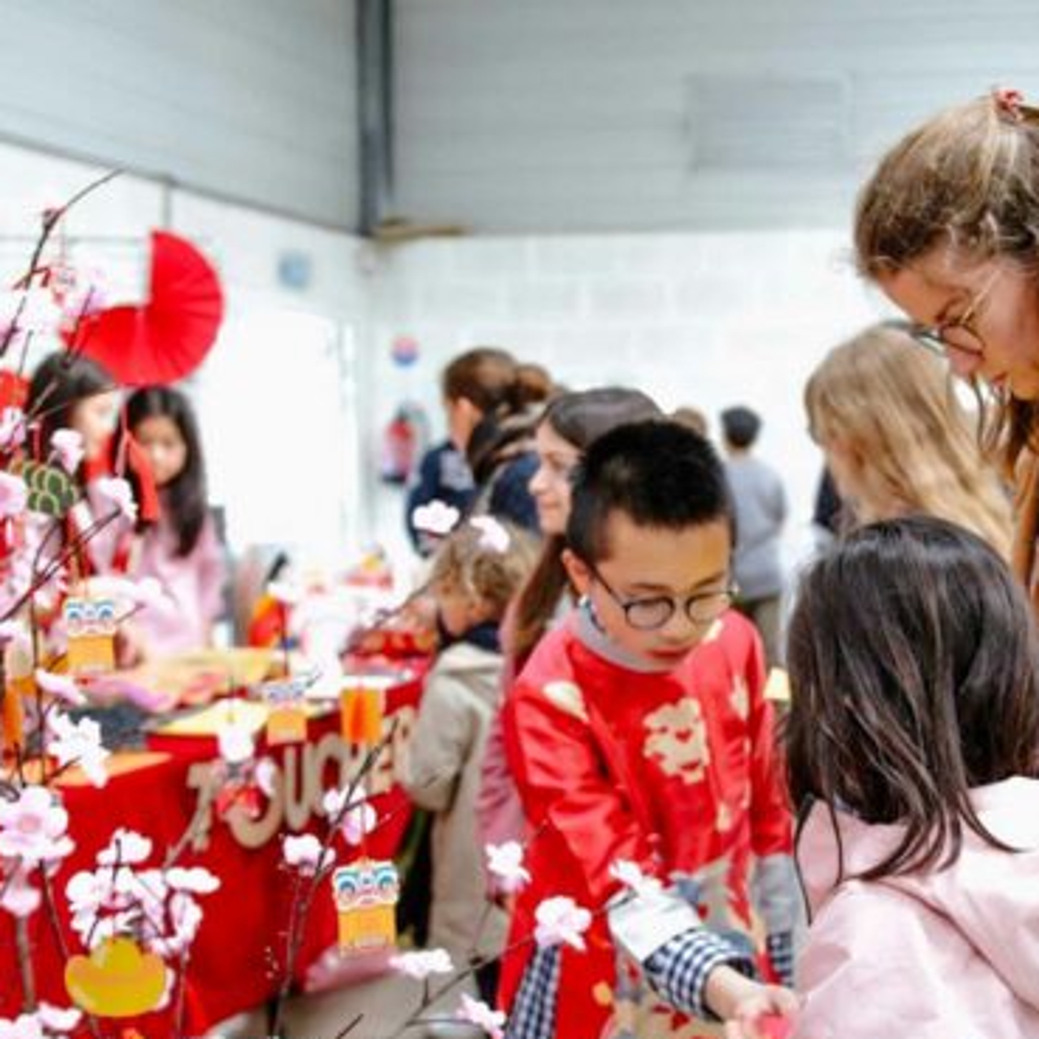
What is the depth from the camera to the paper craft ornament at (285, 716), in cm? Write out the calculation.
Opposite edges: (286, 680), (286, 744)
True size across the line of sight ≈ 8.1 cm
Apparent size = 744 - 680 = 64 px
Focal length ≈ 1840 px
Distance = focal length · true size / apparent size = 1840 · 8.1 / 64 = 232.9 cm
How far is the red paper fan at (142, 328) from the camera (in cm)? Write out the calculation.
Opposite edges: (211, 260), (111, 377)
True size across the line of sight ≈ 18.5 cm
Apparent size = √((211 - 111)² + (377 - 260)²) = 154 px
Distance = focal length · true size / apparent size = 1840 · 18.5 / 154 = 221.0 cm
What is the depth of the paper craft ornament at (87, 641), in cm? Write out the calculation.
Opposite edges: (90, 597), (90, 674)
True size across the line of sight ≈ 7.5 cm
Apparent size = 674 - 597 = 77 px
Distance = focal length · true size / apparent size = 1840 · 7.5 / 77 = 179.2 cm
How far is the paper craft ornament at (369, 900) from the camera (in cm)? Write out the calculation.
Opposite edges: (364, 859), (364, 951)
True size across the line of sight ≈ 7.0 cm
Apparent size = 951 - 859 = 92 px
Distance = focal length · true size / apparent size = 1840 · 7.0 / 92 = 140.0 cm
